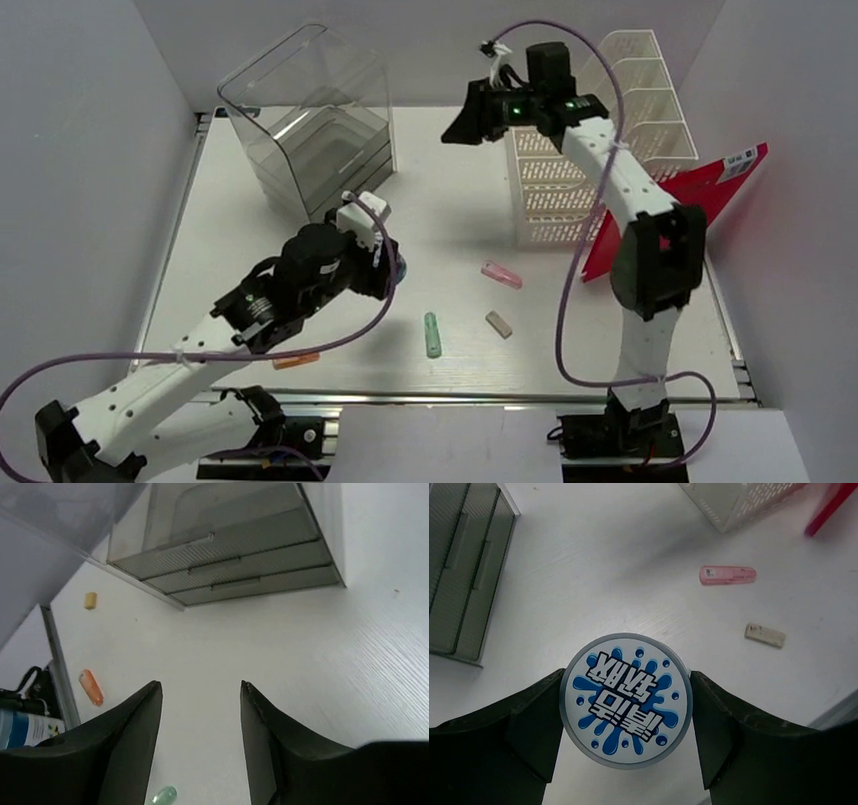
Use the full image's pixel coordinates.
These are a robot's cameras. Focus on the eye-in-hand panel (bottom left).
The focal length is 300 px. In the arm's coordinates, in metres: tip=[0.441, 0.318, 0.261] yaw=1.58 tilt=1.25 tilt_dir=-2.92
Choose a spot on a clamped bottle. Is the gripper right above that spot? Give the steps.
Clamped bottle: pixel (7, 730)
Spot straight below the gripper: (318, 722)
Error right in the picture ≈ -0.238 m
Error up in the picture ≈ -0.017 m
Picture right, in the arm's axes = (cos(yaw), sin(yaw)) = (cos(1.58), sin(1.58)) = (-0.009, 1.000)
Picture up, in the arm's axes = (-sin(yaw), cos(yaw)) = (-1.000, -0.009)
Move = error right * picture right + error up * picture up = -0.238 * (-0.009, 1.000) + (-0.017) * (-1.000, -0.009) = (0.019, -0.238) m
Target = tip + move = (0.441, 0.318) + (0.019, -0.238) = (0.460, 0.080) m
Distance to move = sqrt(0.019^2 + (-0.238)^2) = 0.239 m
Lined up (within 0.02 m)? 0.239 >= 0.02, so no
